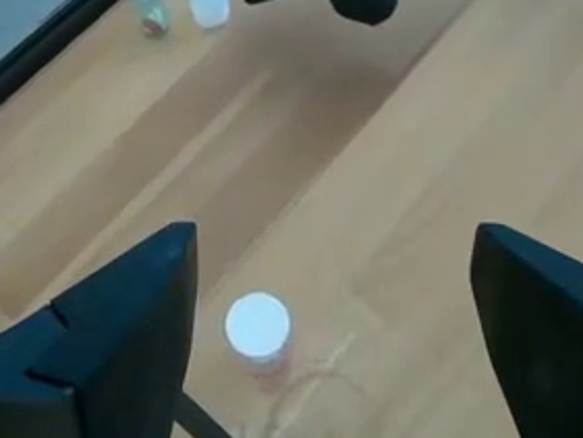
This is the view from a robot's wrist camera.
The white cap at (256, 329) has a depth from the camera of 27cm.
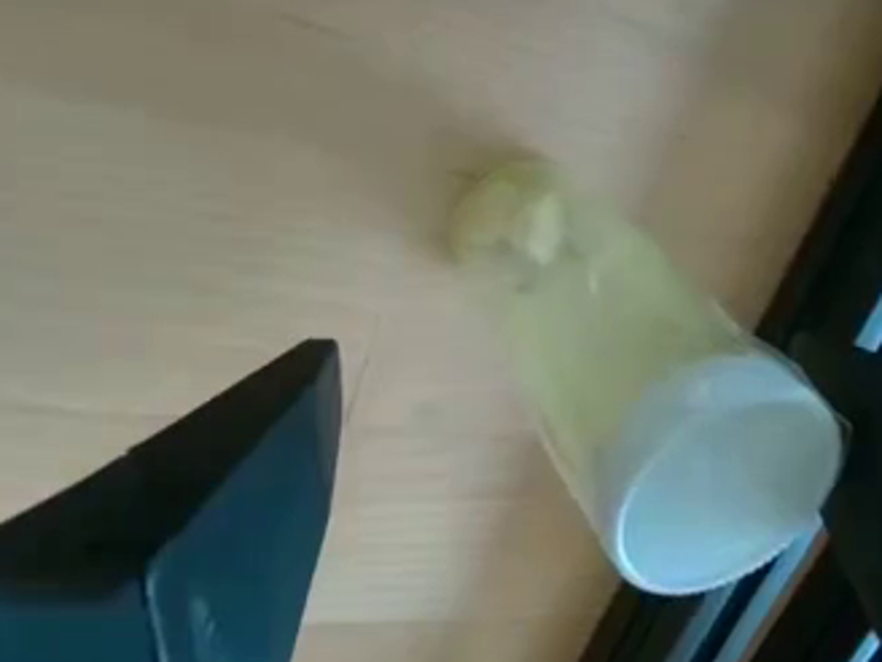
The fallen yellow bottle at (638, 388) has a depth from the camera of 9cm.
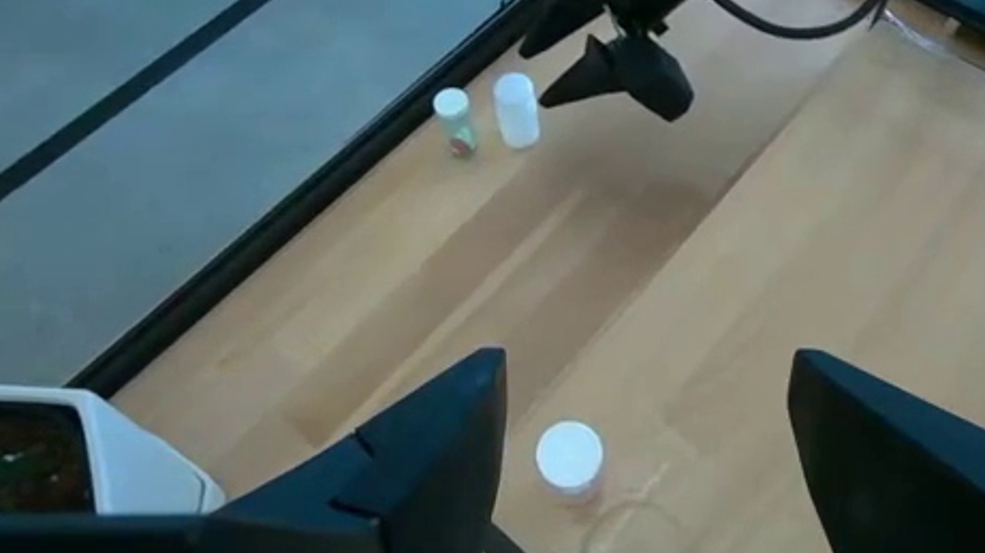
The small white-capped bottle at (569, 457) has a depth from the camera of 27cm.
